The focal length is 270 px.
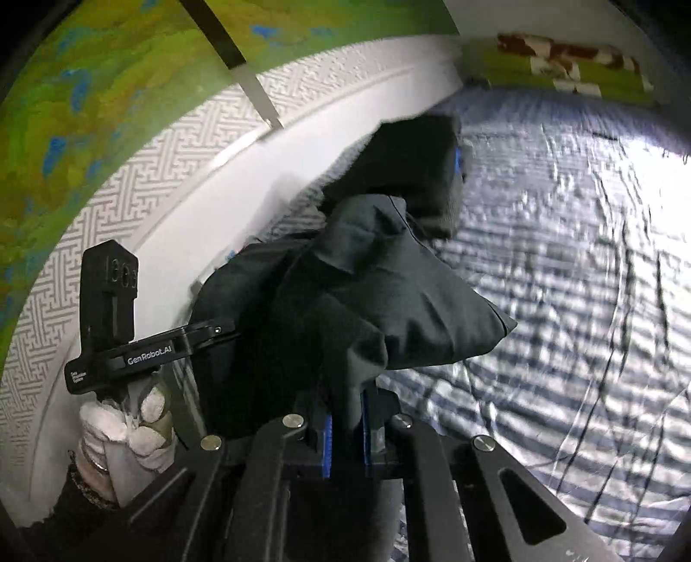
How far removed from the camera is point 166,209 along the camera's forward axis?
0.46m

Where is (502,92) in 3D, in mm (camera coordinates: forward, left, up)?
(779, -705, 924)

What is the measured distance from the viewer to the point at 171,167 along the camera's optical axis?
1.418 feet

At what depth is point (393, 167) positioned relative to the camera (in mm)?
342

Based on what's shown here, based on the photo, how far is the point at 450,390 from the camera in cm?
19.7

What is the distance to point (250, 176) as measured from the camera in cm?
58.1

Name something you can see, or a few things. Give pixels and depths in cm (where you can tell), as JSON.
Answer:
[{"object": "white patterned headboard", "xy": [151, 216], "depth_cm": 44.4}, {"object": "garment", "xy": [389, 303]}]

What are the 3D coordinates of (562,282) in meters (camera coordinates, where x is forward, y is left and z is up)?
(0.216, -0.233, 0.014)

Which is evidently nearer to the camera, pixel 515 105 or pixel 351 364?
pixel 351 364

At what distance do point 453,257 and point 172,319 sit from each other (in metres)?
0.63

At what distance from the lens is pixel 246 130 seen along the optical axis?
51.3 centimetres

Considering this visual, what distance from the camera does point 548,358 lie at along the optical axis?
170mm

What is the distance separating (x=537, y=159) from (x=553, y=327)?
15.58 inches

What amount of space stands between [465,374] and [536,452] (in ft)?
0.30

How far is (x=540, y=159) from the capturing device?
1.200 ft

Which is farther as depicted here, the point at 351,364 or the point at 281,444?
the point at 351,364

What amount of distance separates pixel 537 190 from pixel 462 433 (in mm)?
381

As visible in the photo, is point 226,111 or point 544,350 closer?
point 544,350
